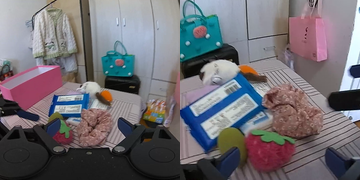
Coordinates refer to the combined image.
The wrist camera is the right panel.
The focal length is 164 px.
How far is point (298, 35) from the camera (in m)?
0.995
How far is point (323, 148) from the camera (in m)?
0.244
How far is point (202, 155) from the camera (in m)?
0.223
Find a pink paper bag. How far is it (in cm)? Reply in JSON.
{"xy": [307, 39], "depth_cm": 92.3}
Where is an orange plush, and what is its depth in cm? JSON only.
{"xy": [247, 69], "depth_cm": 35.7}
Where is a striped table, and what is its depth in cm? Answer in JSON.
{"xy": [302, 173], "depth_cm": 21.0}
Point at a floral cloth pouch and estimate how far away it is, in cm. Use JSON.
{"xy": [293, 112], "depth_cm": 24.6}
